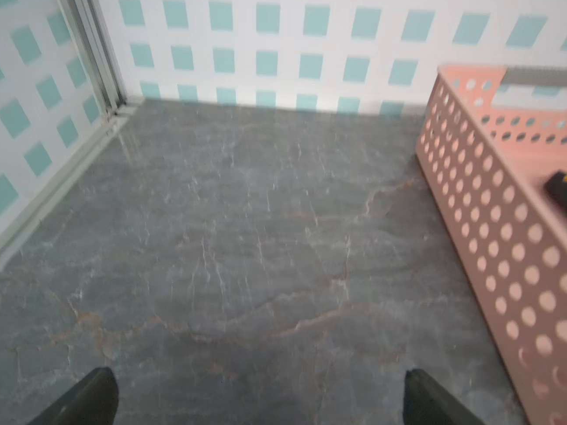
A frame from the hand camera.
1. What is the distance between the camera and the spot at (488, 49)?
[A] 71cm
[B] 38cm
B
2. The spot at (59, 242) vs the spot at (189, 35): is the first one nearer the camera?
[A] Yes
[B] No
A
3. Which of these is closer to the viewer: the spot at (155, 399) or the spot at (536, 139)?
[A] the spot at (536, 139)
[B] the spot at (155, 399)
B
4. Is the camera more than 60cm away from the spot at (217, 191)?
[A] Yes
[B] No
B
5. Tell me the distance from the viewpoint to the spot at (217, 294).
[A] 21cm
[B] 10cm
A
